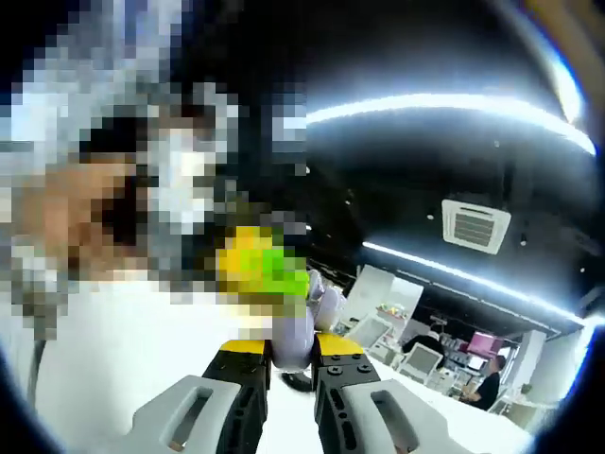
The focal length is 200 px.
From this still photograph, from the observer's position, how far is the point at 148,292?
0.264 meters

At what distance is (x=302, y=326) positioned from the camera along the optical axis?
0.297ft

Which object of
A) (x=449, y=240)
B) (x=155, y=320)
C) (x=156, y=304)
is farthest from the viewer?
(x=449, y=240)

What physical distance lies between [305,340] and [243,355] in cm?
3.1

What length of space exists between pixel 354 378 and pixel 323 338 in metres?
0.035

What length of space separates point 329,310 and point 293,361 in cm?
3.4

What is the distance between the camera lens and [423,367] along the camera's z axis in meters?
1.656

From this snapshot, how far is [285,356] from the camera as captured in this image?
0.085 meters

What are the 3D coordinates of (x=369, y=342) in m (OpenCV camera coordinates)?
(0.681, 0.950, 1.565)

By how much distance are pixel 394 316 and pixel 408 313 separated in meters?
0.299

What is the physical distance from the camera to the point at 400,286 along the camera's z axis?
12.310 feet

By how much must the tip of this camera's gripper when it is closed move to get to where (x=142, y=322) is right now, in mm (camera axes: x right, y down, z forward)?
(-206, 50, 56)

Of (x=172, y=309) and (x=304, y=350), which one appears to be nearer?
(x=304, y=350)

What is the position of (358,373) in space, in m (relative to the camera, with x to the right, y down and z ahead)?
(0.026, 0.053, 0.064)

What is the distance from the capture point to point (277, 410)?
178mm

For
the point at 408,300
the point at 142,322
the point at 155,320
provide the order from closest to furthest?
the point at 142,322 → the point at 155,320 → the point at 408,300

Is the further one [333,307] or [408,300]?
[408,300]

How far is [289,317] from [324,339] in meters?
0.023

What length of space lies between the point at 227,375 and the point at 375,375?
0.058 metres

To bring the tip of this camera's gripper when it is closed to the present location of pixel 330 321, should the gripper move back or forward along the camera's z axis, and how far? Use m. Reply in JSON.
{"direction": "back", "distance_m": 0.027}

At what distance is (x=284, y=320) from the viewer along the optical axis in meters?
0.091

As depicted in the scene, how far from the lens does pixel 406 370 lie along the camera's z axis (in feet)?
5.800

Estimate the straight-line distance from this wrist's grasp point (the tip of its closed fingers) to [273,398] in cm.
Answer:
18.0

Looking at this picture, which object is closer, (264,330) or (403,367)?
(264,330)

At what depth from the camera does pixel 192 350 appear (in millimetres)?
210

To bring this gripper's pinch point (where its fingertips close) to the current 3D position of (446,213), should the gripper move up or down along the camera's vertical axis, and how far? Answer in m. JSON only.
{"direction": "up", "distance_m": 0.369}

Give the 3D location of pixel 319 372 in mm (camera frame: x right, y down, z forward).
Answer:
(10, 53, 67)
